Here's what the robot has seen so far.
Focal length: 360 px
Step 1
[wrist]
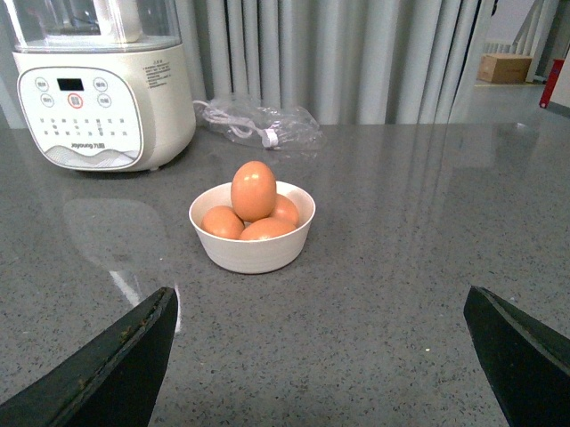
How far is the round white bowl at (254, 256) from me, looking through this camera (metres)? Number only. 0.301
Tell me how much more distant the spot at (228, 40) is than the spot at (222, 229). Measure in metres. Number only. 0.330
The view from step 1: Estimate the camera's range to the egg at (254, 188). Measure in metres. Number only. 0.319
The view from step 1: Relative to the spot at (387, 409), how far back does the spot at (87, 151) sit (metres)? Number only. 0.252
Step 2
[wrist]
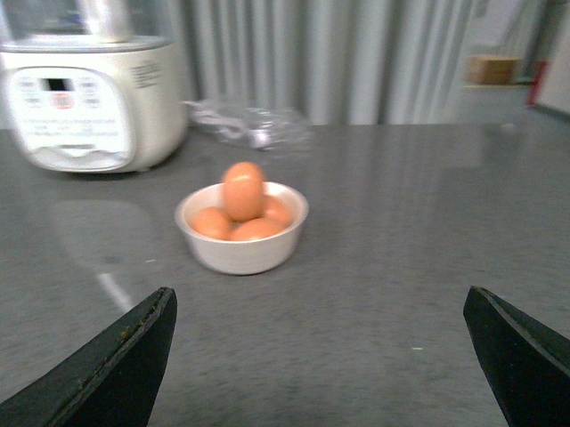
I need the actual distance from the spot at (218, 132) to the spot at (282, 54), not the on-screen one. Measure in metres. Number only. 0.189
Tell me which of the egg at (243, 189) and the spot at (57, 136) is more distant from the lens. spot at (57, 136)
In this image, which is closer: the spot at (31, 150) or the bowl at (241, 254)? bowl at (241, 254)
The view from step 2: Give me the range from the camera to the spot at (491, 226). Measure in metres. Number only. 0.396
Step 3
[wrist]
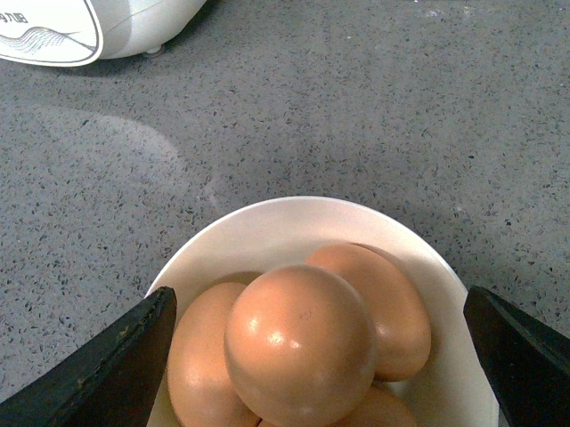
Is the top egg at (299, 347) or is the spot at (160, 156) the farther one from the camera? spot at (160, 156)
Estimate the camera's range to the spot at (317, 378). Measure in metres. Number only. 0.078
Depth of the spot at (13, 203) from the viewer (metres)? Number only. 0.219
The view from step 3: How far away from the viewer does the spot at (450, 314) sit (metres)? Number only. 0.116
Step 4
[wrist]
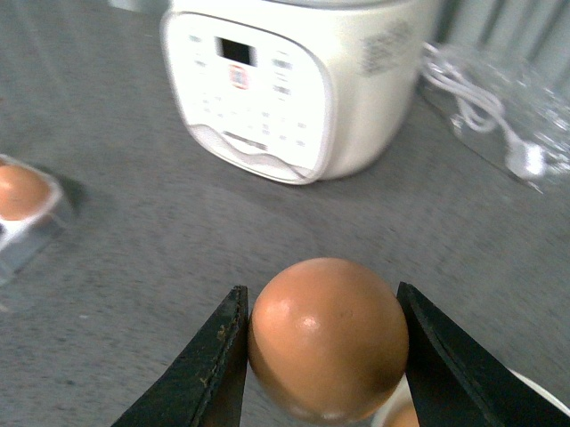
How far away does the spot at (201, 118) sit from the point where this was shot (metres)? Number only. 0.317
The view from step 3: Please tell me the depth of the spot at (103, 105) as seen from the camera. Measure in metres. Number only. 0.252
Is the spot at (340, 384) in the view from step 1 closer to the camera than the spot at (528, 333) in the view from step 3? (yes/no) no
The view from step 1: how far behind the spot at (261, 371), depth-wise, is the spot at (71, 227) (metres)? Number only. 0.158
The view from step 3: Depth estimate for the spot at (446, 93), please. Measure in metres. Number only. 0.217
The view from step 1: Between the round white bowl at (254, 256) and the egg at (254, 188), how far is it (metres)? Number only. 0.062
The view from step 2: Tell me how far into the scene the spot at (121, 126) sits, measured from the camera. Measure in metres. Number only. 0.444
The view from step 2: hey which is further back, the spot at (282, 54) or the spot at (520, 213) spot at (282, 54)
